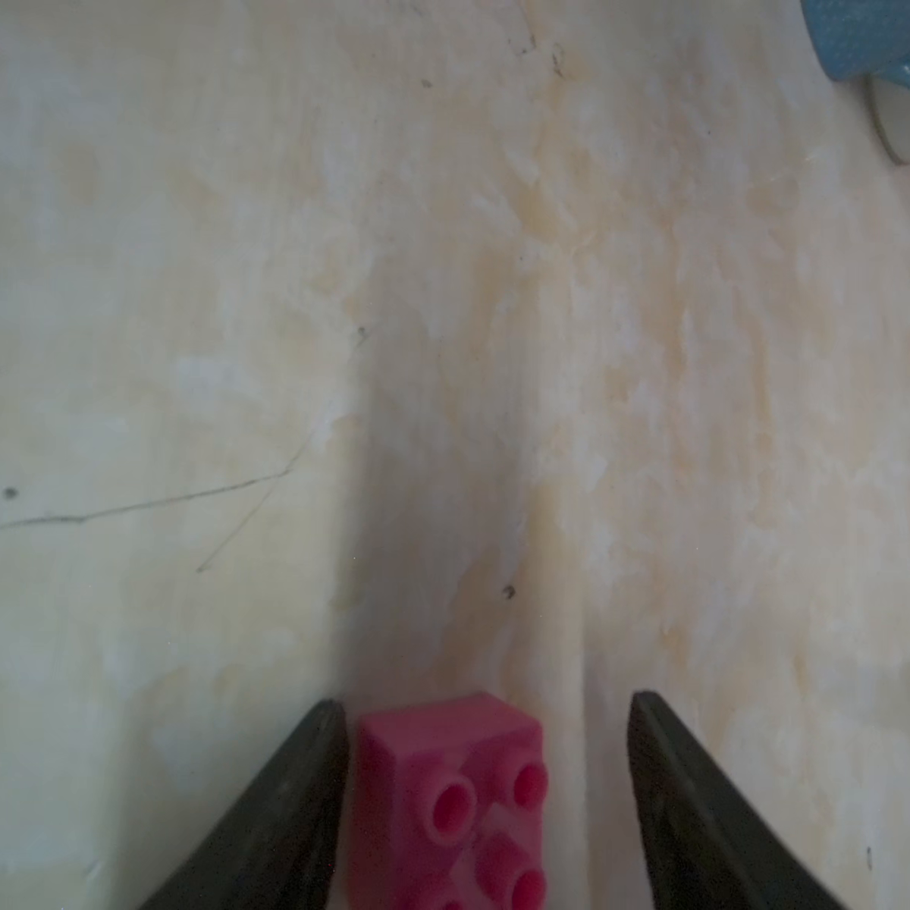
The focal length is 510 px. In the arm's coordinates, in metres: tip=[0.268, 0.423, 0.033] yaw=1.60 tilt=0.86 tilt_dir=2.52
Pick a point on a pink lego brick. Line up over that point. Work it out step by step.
Pink lego brick: at (454, 796)
Spot straight below the gripper: (489, 728)
Offset right in the image ≈ -0.009 m
Offset up in the image ≈ -0.008 m
Image right, in the arm's axes = (cos(yaw), sin(yaw)) = (cos(1.60), sin(1.60)) = (-0.029, 1.000)
Image up, in the arm's axes = (-sin(yaw), cos(yaw)) = (-1.000, -0.029)
Move = offset right × image right + offset up × image up = -0.009 × (-0.029, 1.000) + (-0.008) × (-1.000, -0.029) = (0.008, -0.009) m
New position = tip + move = (0.268, 0.423) + (0.008, -0.009) = (0.276, 0.414) m
Length of the move = √(0.008² + (-0.009)²) = 0.012 m
Lined up to begin with (within 0.02 m)? 0.012 < 0.02, so yes
